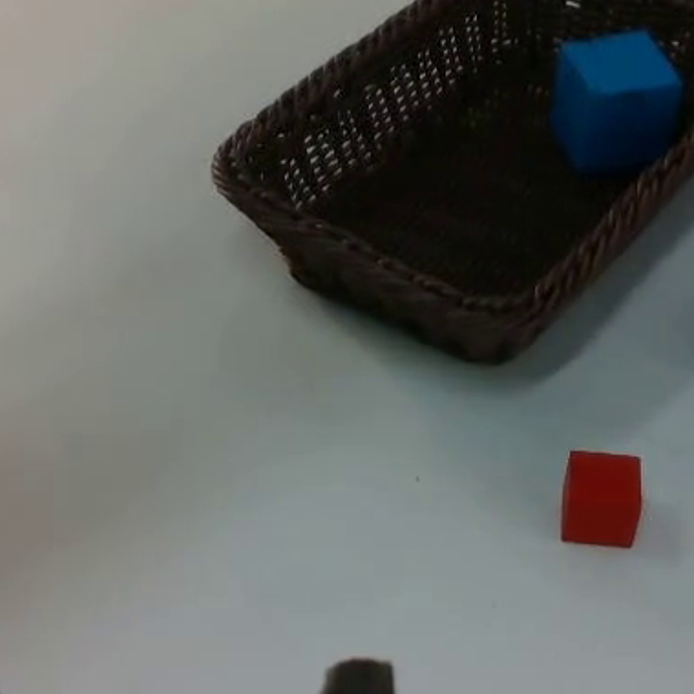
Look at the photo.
Query: Is it the blue cube near [616, 95] or the basket near [393, 278] that's closer to the camera?
Result: the basket
Query: How far should the jaws open to grab the blue cube near [616, 95]?
Result: 7.0 cm
Query: From the blue cube near [616, 95], how far is the basket near [393, 278]?
Result: 18.4 cm
